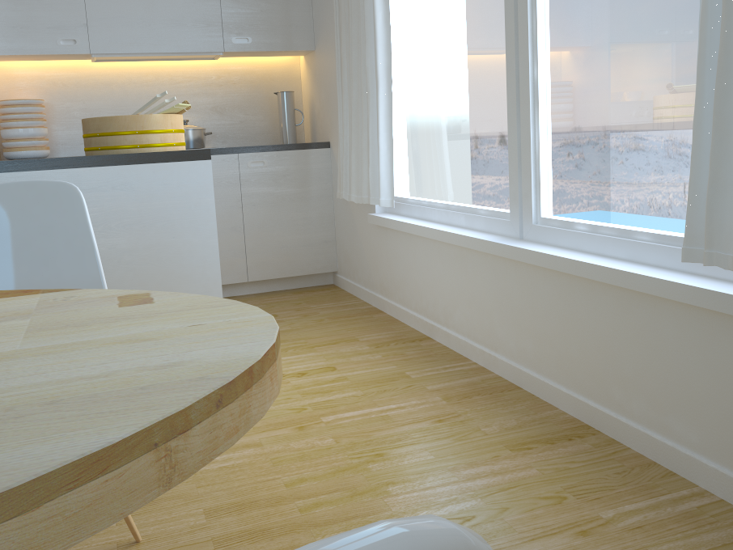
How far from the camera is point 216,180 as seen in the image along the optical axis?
14.3 feet

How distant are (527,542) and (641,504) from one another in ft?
1.15

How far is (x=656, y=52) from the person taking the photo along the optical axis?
6.56ft

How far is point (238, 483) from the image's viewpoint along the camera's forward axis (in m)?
2.07

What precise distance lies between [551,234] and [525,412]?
621 millimetres

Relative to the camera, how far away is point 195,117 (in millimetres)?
4823

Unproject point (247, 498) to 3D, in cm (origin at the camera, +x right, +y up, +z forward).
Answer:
(-32, -61, 198)

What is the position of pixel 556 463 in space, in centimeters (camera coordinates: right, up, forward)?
(54, -54, 210)

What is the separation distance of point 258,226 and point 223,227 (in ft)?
0.72

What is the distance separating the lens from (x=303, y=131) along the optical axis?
5.10 m

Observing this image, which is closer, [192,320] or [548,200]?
[192,320]

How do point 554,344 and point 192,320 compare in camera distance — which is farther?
point 554,344

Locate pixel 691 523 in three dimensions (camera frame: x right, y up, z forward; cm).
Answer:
(77, -59, 176)

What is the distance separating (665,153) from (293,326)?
2.23m

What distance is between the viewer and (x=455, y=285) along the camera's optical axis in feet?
10.3

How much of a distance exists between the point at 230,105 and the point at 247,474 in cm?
333

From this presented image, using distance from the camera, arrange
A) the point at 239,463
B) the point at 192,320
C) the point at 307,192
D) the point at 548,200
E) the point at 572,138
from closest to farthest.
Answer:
1. the point at 192,320
2. the point at 239,463
3. the point at 572,138
4. the point at 548,200
5. the point at 307,192

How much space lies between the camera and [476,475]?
205cm

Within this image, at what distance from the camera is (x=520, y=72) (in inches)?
101

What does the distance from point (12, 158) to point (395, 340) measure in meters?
2.63

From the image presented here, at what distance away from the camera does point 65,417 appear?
2.06ft

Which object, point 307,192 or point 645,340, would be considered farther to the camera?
point 307,192

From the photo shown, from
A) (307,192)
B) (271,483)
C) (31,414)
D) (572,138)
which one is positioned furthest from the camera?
(307,192)
